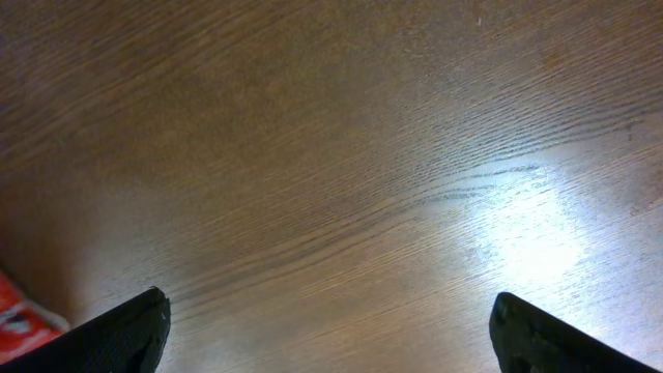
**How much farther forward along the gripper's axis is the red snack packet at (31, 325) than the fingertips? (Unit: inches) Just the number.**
5.0

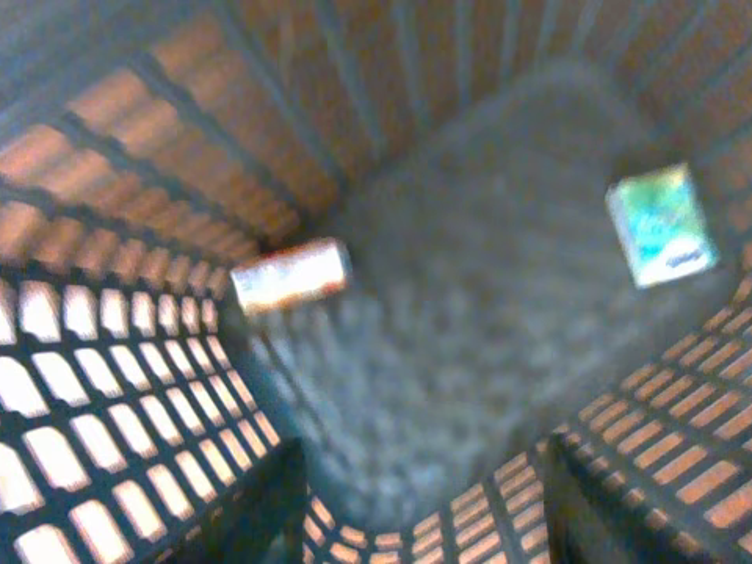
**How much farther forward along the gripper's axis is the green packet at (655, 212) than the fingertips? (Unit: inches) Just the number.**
11.7

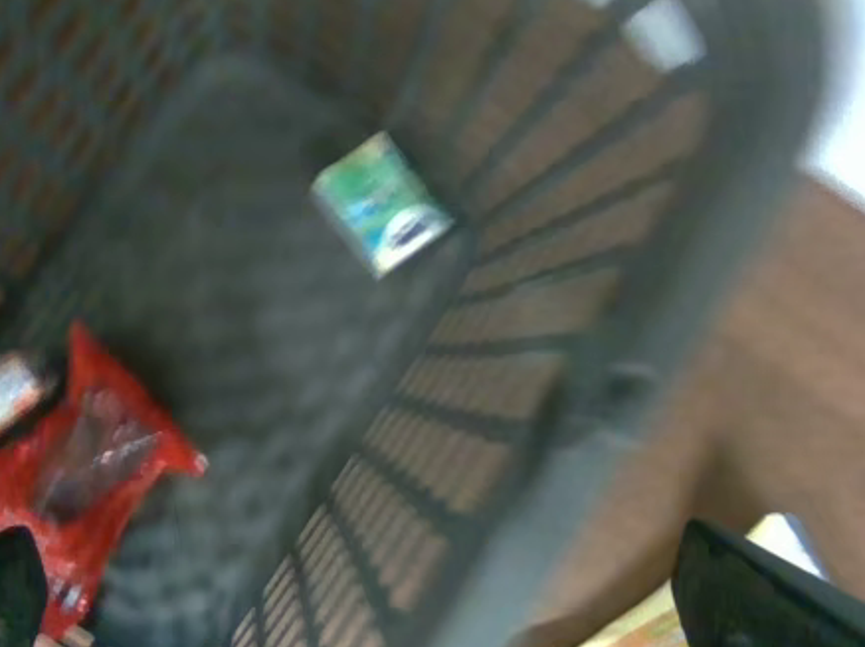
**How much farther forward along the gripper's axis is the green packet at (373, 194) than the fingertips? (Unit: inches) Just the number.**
12.9

